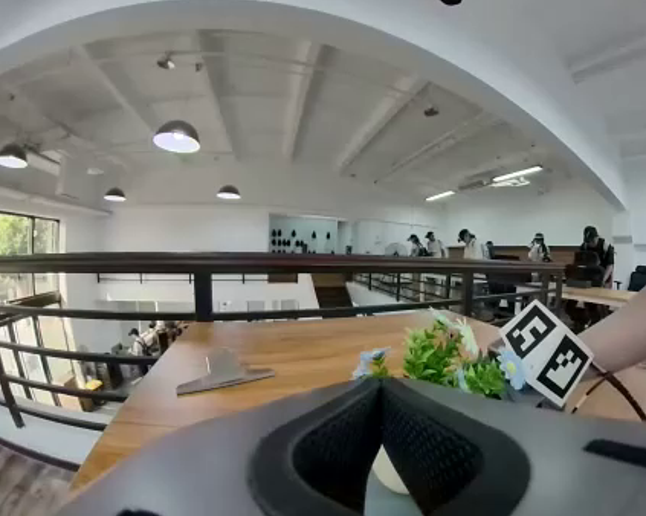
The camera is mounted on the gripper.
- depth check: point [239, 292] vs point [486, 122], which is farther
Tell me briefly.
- Farther: point [239, 292]
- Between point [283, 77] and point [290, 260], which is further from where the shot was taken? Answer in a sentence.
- That's point [283, 77].
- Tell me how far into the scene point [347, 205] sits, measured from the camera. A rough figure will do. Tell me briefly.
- Somewhere near 6.6 m.
